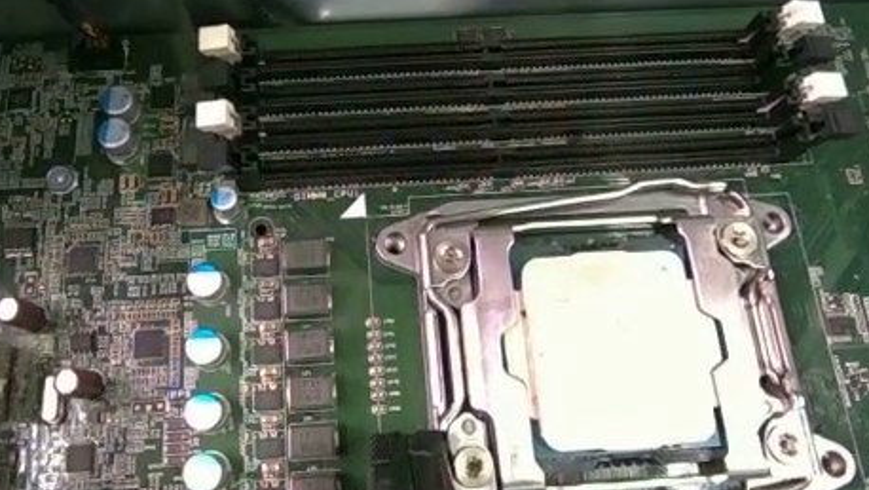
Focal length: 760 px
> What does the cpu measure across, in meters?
~0.044 metres.
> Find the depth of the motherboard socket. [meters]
~0.172 metres.
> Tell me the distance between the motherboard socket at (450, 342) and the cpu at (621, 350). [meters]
~0.038 metres.
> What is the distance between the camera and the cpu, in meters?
~0.169 metres.
